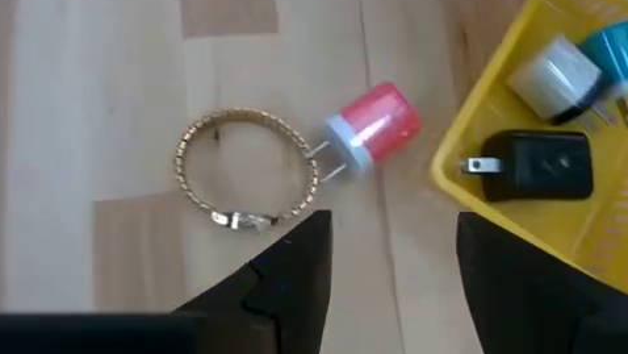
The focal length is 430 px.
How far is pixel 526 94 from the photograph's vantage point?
0.201 metres

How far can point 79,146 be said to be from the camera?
20.2cm

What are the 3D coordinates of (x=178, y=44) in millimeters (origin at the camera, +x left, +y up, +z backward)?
(65, 64, -210)

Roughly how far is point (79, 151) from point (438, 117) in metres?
0.170

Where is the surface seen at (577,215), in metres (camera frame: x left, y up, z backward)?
(-0.136, -0.020, -0.208)

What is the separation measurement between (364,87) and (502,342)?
15.4cm

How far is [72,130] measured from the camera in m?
0.203

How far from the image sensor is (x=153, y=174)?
0.203 m

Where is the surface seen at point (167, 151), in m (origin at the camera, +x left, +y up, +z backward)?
(0.067, 0.012, -0.204)

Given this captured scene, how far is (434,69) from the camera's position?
215 mm

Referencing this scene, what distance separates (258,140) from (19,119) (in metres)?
0.105

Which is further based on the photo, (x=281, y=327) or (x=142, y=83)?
(x=142, y=83)

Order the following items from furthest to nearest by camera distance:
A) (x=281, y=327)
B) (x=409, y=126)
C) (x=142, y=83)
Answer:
1. (x=142, y=83)
2. (x=409, y=126)
3. (x=281, y=327)

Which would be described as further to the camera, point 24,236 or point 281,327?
point 24,236

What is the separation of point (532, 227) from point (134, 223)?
0.190 metres

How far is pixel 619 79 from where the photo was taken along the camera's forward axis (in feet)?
0.620

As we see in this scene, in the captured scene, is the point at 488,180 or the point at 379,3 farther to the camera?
the point at 379,3

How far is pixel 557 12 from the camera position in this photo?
0.716 ft

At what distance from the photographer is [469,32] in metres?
0.218

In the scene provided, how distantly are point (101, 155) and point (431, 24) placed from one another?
0.569 ft

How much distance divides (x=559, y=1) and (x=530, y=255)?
0.659 ft

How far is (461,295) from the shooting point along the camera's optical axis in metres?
0.204

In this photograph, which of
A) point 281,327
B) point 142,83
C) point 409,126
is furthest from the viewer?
point 142,83
